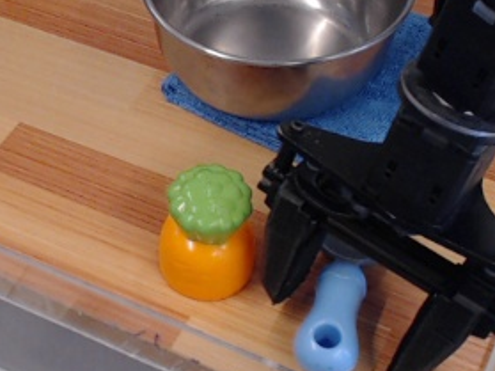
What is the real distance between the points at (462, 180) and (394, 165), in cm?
2.2
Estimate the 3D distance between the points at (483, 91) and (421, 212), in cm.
5.2
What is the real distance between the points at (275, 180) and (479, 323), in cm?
8.5
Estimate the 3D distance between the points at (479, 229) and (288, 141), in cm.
7.1
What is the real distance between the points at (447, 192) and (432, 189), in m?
0.005
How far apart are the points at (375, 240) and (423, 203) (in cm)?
3.1
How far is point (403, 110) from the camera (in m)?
0.34
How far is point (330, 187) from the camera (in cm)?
39.0
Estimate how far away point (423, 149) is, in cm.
34.2
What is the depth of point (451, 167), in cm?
33.8
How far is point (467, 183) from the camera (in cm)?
34.9
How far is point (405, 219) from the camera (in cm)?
35.6
